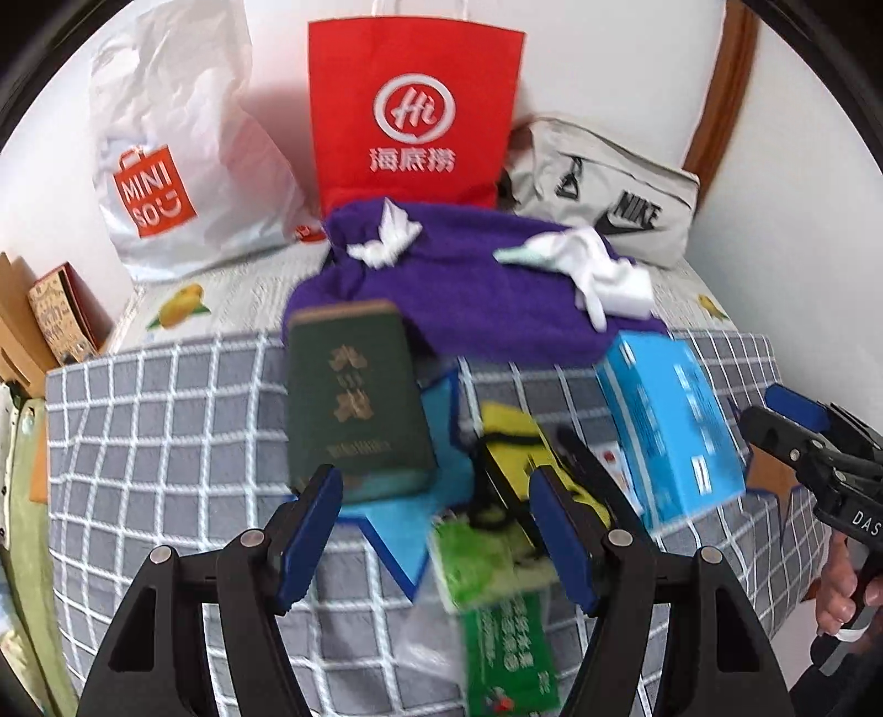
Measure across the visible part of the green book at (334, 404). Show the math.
True span: about 7.6 cm
Endpoints: (287, 411), (419, 393)
Apparent span = sqrt((419 - 287)^2 + (411 - 393)^2) = 133 px
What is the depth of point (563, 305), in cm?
33.0
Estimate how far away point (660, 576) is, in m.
0.056
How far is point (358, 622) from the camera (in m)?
0.163
